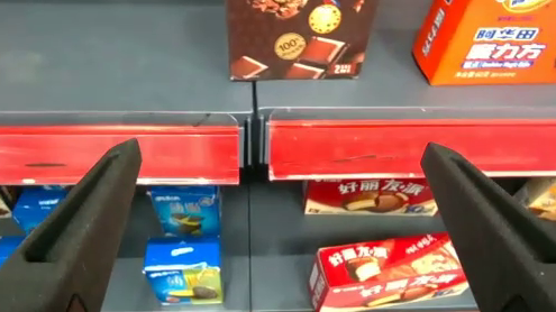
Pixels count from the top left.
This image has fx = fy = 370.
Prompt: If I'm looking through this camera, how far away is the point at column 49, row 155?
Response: around 23.0 centimeters

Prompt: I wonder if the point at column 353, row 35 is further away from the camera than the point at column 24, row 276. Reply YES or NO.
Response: YES

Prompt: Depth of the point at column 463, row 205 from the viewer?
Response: around 10.2 centimeters

